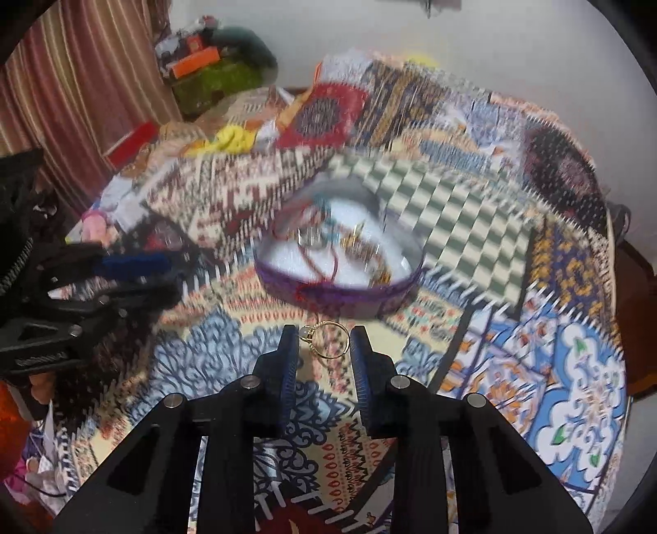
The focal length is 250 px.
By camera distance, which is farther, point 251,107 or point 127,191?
point 251,107

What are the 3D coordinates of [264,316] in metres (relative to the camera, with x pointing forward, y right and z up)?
(0.153, -0.035, -0.028)

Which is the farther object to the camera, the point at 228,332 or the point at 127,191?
the point at 127,191

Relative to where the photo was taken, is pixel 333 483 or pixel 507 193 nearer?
pixel 333 483

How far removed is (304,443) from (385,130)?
495 mm

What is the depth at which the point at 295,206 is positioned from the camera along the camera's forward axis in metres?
0.170

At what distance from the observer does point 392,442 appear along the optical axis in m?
0.109

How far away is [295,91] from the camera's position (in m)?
0.758

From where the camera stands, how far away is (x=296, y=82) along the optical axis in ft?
4.234

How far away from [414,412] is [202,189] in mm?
284

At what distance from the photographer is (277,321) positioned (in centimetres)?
15.1

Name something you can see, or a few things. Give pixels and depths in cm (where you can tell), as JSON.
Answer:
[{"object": "patchwork bedspread", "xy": [554, 370]}, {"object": "purple heart-shaped tin", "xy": [341, 267], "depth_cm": 14.6}, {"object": "gold ring", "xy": [327, 340]}]

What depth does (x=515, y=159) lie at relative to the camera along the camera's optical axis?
0.346 metres

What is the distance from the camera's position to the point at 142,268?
13.6 centimetres

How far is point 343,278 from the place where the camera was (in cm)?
14.1

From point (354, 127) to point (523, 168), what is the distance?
0.345 meters

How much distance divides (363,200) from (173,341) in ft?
0.542

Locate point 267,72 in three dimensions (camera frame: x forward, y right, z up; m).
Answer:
(1.289, -0.357, 1.343)
